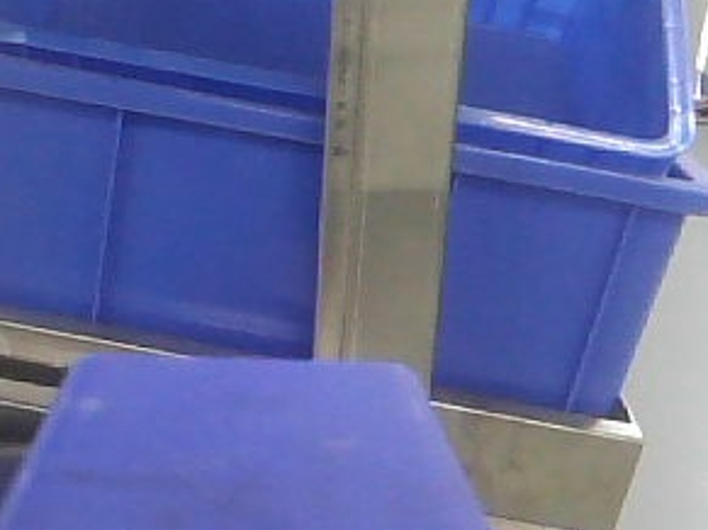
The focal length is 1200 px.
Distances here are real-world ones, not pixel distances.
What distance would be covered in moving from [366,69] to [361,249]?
94 millimetres

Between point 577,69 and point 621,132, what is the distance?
15.8cm

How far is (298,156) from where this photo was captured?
27.07 inches

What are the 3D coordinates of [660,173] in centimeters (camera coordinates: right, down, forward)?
(16.9, -5.0, 70.0)

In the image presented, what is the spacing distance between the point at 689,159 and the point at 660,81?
0.250 ft

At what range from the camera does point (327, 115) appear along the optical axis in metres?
0.613

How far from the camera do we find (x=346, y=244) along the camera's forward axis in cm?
63.5

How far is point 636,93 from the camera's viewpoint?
0.795 meters

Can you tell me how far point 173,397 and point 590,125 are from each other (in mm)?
802

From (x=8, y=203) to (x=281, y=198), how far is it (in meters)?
0.160

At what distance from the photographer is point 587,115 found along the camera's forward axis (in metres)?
0.895

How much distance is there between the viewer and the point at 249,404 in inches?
4.22

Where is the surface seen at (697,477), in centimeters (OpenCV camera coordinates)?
(60.0, 37.8, 218.7)

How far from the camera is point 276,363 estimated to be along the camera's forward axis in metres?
0.120

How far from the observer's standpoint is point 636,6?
84.4 cm

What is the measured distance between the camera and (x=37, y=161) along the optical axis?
68.5cm

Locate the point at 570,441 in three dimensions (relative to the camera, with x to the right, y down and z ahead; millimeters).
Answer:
(126, 104, 719)
